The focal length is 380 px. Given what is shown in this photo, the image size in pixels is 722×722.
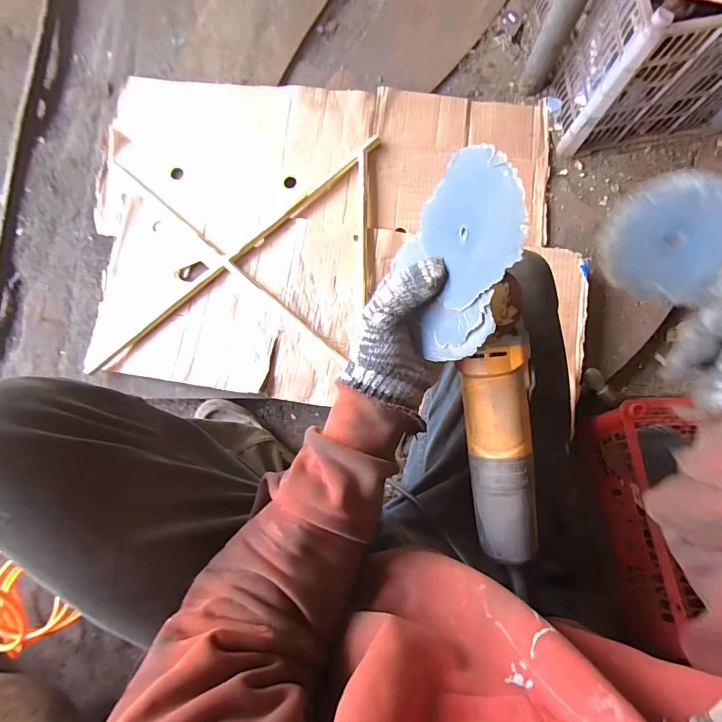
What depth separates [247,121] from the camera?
2.383ft

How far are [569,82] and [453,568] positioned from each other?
788 mm

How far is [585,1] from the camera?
550 millimetres

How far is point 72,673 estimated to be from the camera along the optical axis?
2.098ft

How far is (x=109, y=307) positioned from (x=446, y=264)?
0.66 m

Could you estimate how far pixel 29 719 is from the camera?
0.43 meters

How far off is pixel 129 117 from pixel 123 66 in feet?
0.42

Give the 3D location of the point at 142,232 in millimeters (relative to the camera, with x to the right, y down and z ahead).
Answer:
(-397, -234, 692)

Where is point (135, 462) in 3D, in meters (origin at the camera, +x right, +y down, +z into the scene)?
(-0.183, 0.083, 0.309)

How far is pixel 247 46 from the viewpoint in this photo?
74.5 centimetres

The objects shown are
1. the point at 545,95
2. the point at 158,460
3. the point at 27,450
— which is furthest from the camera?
the point at 545,95

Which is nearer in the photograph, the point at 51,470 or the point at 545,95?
the point at 51,470

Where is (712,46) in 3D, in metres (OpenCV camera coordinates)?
(0.477, -0.427, 0.517)

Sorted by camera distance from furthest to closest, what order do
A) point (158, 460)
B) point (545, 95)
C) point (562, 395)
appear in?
1. point (545, 95)
2. point (562, 395)
3. point (158, 460)

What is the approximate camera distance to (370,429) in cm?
31.7

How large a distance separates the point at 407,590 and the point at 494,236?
289 mm

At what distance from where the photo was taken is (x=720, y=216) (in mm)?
275

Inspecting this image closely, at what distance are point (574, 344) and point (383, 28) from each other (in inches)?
27.62

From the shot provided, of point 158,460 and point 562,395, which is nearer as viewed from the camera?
point 158,460

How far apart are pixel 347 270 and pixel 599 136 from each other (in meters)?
0.50

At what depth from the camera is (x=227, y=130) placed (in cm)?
73.1

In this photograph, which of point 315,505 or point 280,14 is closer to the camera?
point 315,505

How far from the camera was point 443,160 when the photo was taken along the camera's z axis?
2.336 ft
